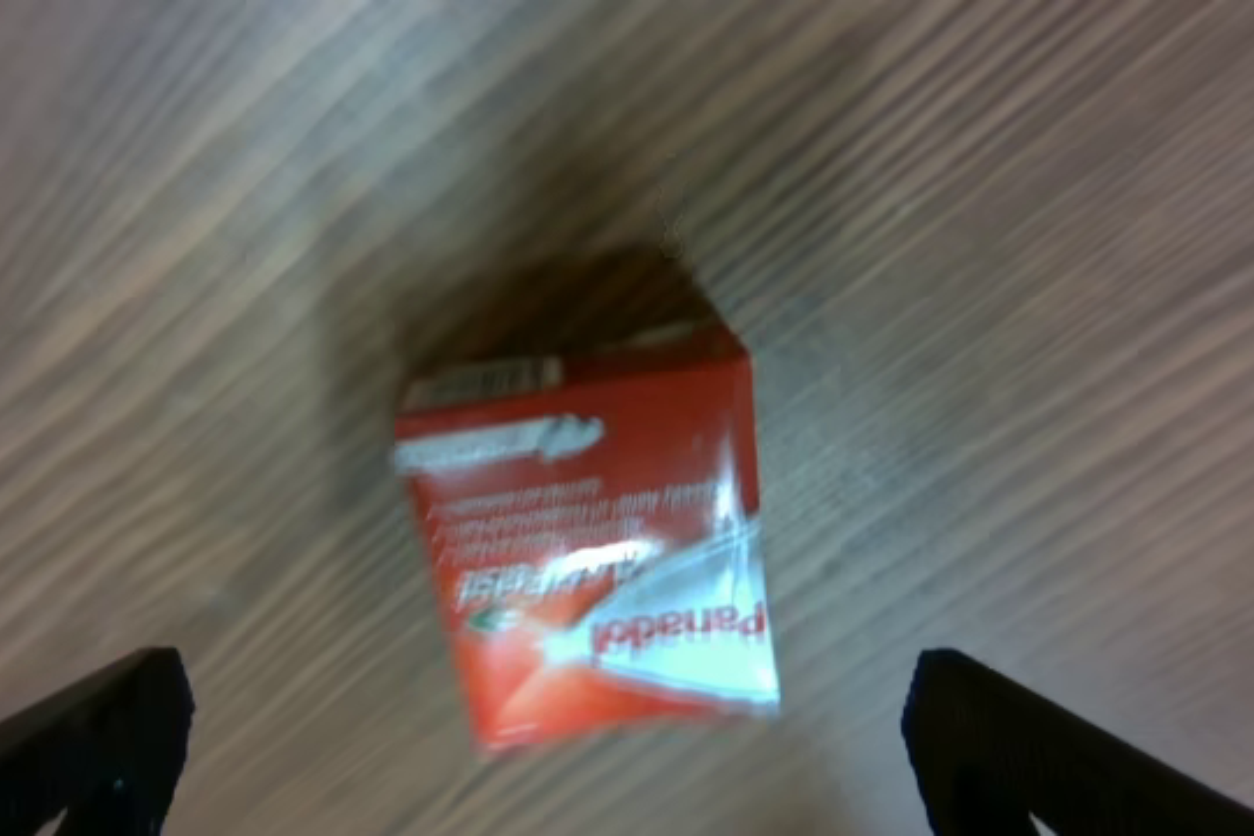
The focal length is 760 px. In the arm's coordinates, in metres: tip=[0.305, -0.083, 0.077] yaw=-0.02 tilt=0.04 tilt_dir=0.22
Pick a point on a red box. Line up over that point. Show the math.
Red box: at (577, 456)
Going straight down, the gripper lands at: (527, 480)
Error right in the image: about 0.009 m
Error up in the image: about 0.005 m
Image right, in the arm's axes = (cos(yaw), sin(yaw)) = (cos(-0.02), sin(-0.02)) = (1.000, -0.020)
Image up, in the arm's axes = (-sin(yaw), cos(yaw)) = (0.020, 1.000)
Move = error right * image right + error up * image up = 0.009 * (1.000, -0.020) + 0.005 * (0.020, 1.000) = (0.009, 0.005) m
Goal = tip + move = (0.305, -0.083) + (0.009, 0.005) = (0.314, -0.078) m
Length of the move = sqrt(0.009^2 + 0.005^2) = 0.010 m
Lined up before the move (within 0.02 m)? 0.010 < 0.02, so yes
